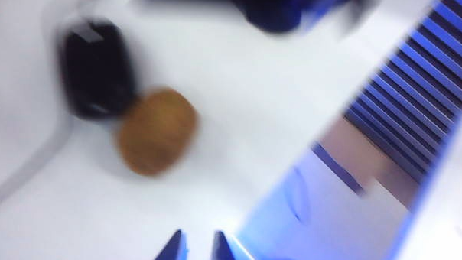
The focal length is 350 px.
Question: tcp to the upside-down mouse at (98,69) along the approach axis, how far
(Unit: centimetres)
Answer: 18.9 cm

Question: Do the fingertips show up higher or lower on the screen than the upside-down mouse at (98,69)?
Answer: lower

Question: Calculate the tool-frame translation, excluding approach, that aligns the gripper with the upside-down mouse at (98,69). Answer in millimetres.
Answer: 101 mm left, 37 mm down

